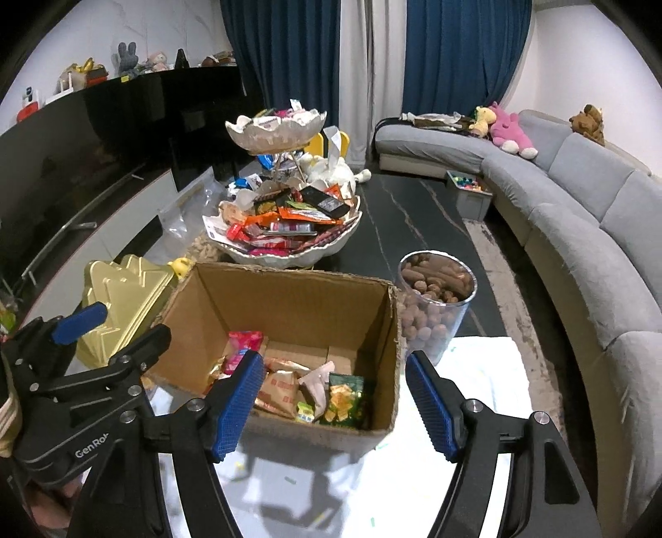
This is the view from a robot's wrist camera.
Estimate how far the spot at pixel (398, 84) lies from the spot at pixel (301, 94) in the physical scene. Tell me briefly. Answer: roughly 0.90 m
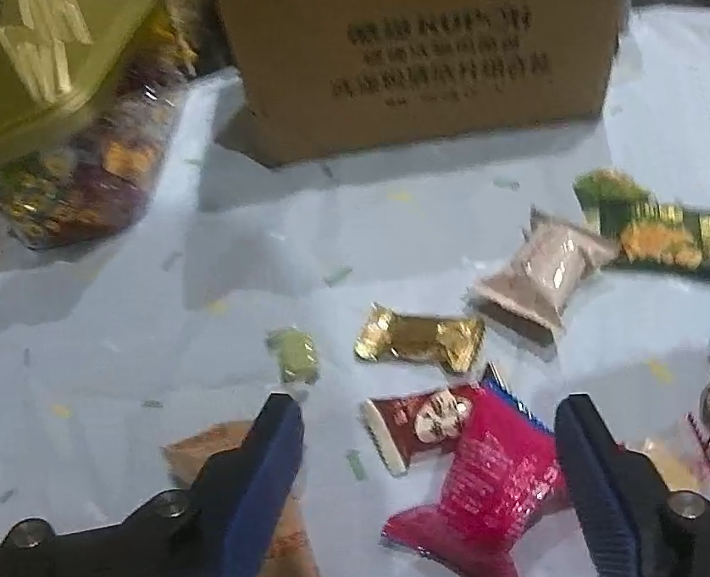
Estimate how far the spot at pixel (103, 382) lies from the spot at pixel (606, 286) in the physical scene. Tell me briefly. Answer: roughly 0.27 m
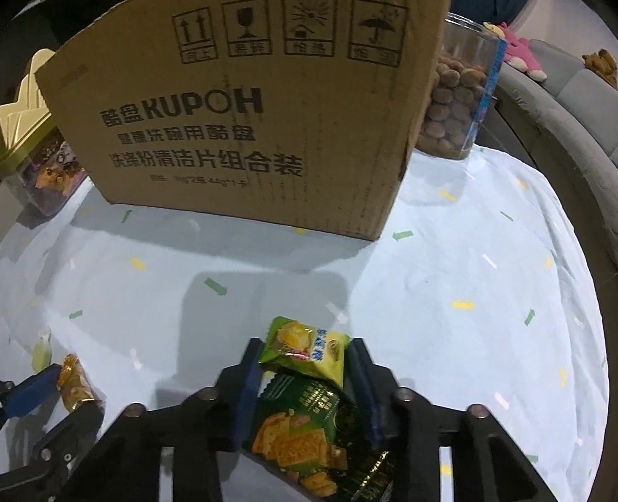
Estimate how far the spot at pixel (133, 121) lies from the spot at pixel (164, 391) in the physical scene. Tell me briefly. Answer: roughly 0.14 m
